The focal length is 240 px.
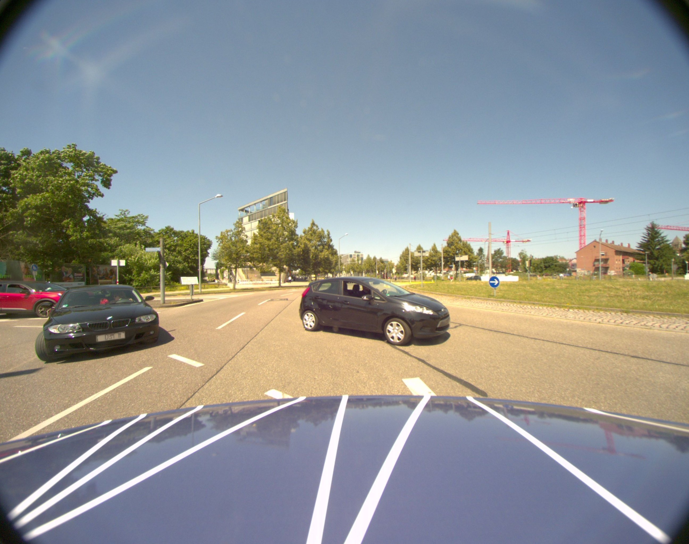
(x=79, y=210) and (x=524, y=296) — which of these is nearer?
(x=524, y=296)

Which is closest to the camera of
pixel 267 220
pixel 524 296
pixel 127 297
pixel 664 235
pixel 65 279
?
pixel 127 297

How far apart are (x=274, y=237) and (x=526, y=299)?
32773 mm

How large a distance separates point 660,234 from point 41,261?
144 m

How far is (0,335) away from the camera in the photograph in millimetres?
7622

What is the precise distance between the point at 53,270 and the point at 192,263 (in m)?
50.5

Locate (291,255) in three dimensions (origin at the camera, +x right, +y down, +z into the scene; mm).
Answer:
(-8181, -2874, 36619)

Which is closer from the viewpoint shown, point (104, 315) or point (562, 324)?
point (104, 315)

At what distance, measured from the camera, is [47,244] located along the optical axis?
74.3 ft

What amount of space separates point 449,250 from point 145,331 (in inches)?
2925

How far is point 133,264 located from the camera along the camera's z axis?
1347 inches

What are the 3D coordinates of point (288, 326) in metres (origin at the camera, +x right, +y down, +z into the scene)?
(-1.88, 1.67, 7.89)

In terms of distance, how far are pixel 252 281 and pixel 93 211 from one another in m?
35.8

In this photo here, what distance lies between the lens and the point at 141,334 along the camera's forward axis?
5135mm

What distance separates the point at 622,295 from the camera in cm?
1144

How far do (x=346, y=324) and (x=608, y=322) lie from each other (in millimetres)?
7478

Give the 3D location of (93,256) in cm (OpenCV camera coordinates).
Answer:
(-2760, -194, 2650)

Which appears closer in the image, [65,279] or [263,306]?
[263,306]

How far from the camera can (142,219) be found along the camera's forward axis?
170ft

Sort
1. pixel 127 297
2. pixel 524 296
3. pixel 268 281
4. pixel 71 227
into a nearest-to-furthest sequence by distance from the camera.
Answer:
1. pixel 127 297
2. pixel 524 296
3. pixel 71 227
4. pixel 268 281

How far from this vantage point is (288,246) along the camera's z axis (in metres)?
37.3

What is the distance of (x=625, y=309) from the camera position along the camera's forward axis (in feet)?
25.8

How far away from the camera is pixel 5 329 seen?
849 cm
